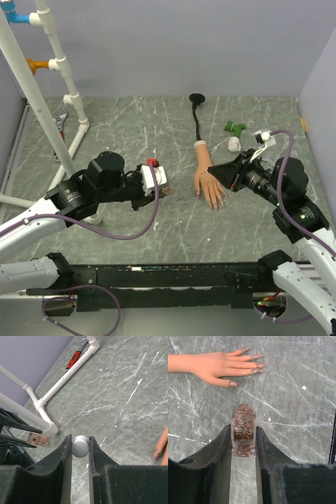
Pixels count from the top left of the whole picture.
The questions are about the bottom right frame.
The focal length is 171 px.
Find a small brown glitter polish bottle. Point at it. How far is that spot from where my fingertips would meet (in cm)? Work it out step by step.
Where the fingertips would meet: pixel (245, 430), depth ≈ 14.9 cm
Small brown glitter polish bottle: pixel (243, 431), depth ≈ 13.1 cm
Forward = object depth - fingertip depth = 13.1 - 14.9 = -1.8 cm
Right of the fingertips ≈ -0.1 cm
Down from the fingertips ≈ -0.1 cm
Total distance = √(forward² + right² + down²) = √((-1.8)² + (-0.1)² + (-0.1)²) = 1.8 cm
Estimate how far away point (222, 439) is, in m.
0.11
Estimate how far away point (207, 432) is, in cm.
39.3
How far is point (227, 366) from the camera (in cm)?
40.0
